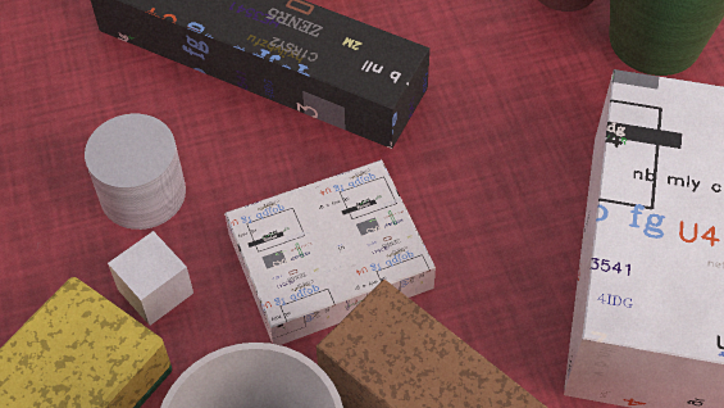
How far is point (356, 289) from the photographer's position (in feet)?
1.984

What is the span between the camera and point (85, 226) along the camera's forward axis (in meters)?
0.654

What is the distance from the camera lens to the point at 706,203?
1.905 feet

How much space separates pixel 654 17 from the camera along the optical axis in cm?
65.5

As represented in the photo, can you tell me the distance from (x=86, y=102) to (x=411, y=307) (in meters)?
0.273

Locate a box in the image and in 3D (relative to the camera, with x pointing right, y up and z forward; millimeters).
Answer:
(327, 250), at (-18, -24, 617)

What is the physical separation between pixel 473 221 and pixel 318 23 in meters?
0.144

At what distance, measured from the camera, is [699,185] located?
0.586 m

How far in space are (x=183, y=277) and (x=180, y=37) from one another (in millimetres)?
155

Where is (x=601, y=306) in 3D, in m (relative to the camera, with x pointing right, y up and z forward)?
(0.111, -0.047, 0.551)

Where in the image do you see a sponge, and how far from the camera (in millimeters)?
(54, 393), 565 millimeters

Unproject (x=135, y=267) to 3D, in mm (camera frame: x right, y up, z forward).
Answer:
(-115, -32, 608)

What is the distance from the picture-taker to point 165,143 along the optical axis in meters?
0.632

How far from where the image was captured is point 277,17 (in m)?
0.681

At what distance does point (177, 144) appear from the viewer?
26.88 inches
